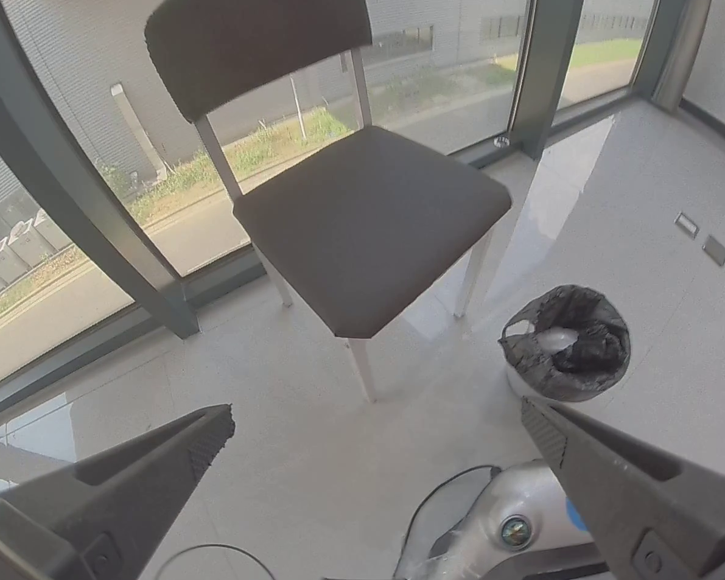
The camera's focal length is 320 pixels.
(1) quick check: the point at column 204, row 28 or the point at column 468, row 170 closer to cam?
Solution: point at column 204, row 28
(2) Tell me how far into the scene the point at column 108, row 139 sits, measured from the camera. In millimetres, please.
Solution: 529
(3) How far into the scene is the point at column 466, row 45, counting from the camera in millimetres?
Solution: 800
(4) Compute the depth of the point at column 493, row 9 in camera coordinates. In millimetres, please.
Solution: 724
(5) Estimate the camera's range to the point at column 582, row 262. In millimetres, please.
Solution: 914
